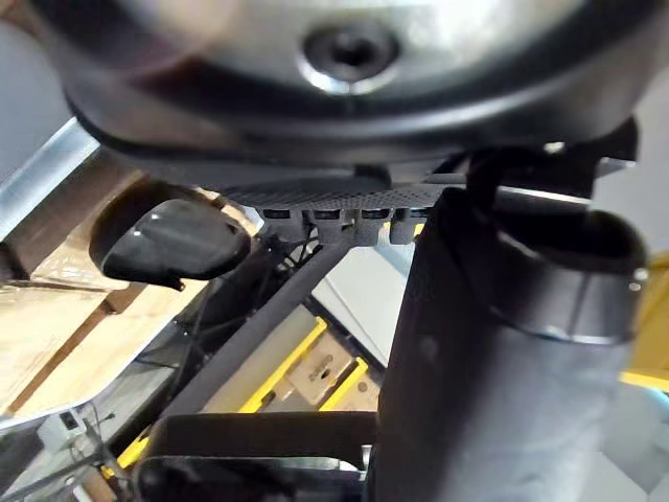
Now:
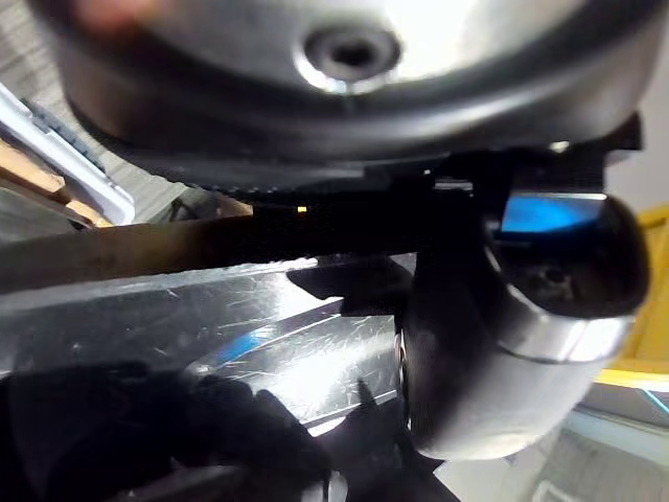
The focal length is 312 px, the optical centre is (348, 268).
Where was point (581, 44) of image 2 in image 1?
on the gripper
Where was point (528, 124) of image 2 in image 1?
on the gripper
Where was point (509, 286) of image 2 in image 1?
on the gripper
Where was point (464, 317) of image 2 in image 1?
on the gripper
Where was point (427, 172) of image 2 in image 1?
on the gripper
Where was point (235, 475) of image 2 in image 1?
out of view
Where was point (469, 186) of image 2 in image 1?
on the gripper
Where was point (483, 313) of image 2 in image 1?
on the gripper
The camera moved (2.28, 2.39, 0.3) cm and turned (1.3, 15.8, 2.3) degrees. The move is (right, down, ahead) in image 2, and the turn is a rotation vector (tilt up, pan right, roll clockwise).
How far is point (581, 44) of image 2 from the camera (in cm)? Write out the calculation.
In image 1: it moves with the camera, so can't triangulate
Depth: about 3.8 cm
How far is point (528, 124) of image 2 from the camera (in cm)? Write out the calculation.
In image 1: it moves with the camera, so can't triangulate
Depth: about 4.7 cm
